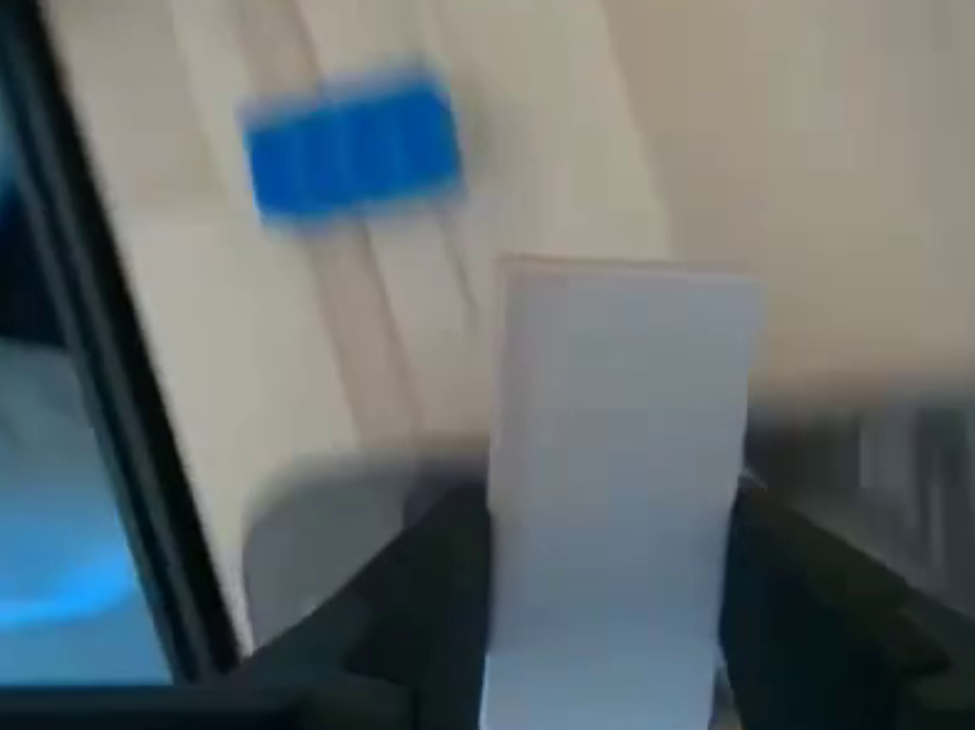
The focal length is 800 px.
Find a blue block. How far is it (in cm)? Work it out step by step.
Pixel: (350, 147)
Opposite edges: (254, 176), (455, 121)
Size in the image = sqrt((455 - 254)^2 + (176 - 121)^2) = 208 px
Physical size: about 6.8 cm
Distance from the camera = focal length * physical size / size in the image = 800 * 6.8 / 208 = 26.2 cm
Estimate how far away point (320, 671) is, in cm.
5.7
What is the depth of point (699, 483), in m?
0.097
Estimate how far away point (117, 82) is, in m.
0.289
